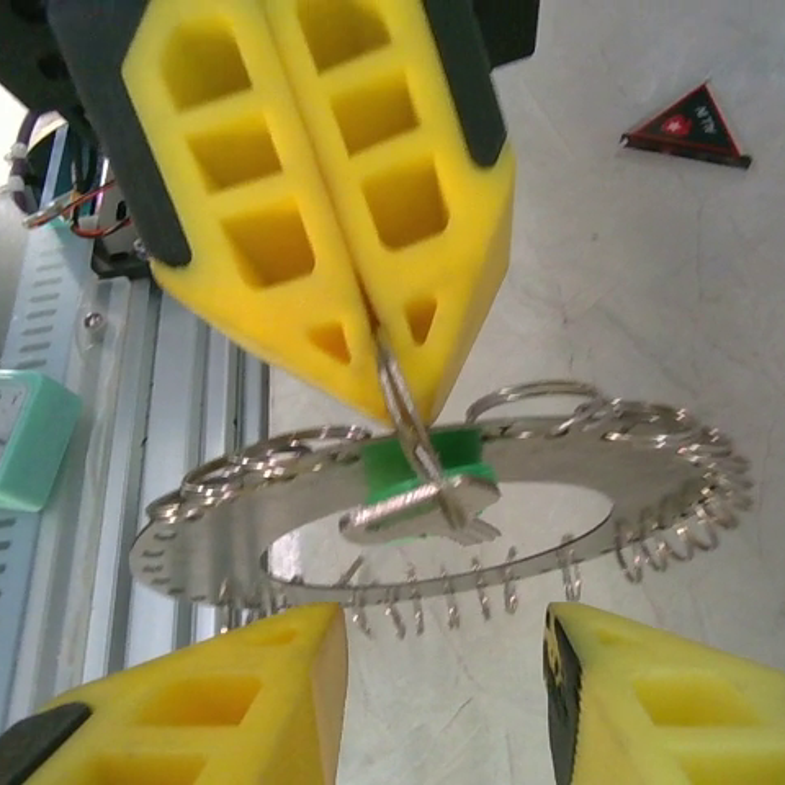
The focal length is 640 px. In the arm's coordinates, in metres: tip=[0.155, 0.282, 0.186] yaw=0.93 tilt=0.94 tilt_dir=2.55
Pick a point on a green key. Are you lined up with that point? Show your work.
Green key: pixel (414, 475)
Spot straight below the gripper: (476, 692)
Gap right in the picture ≈ -0.004 m
Gap up in the picture ≈ 0.022 m
Picture right, in the arm's axes = (cos(yaw), sin(yaw)) = (cos(0.93), sin(0.93)) = (0.598, 0.802)
Picture up, in the arm's axes = (-sin(yaw), cos(yaw)) = (-0.802, 0.598)
Move = gap right × picture right + gap up × picture up = -0.004 × (0.598, 0.802) + 0.022 × (-0.802, 0.598) = (-0.020, 0.010) m
Target = tip + move = (0.155, 0.282) + (-0.020, 0.010) = (0.135, 0.292) m
Length of the move = √((-0.020)² + 0.010²) = 0.022 m
Lined up (within 0.02 m)? 0.022 ≥ 0.02, so no
